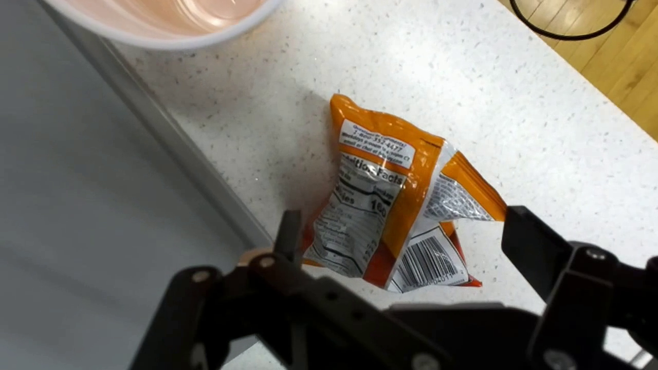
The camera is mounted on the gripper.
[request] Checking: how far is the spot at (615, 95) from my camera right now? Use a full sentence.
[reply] Looking through the camera, the spot at (615, 95) is about 116.8 centimeters away.
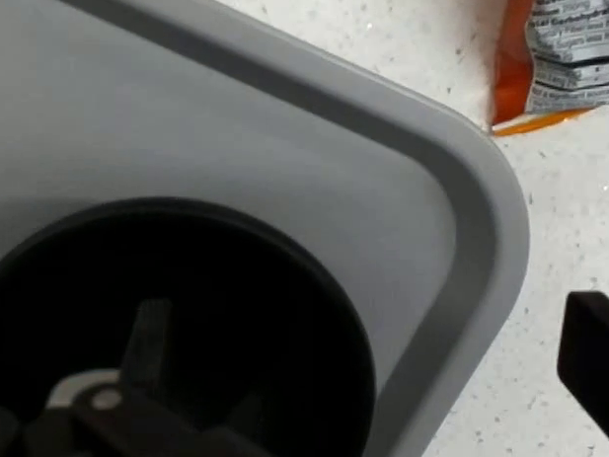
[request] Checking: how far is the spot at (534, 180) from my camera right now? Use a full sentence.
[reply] Looking through the camera, the spot at (534, 180) is about 26.2 centimeters away.
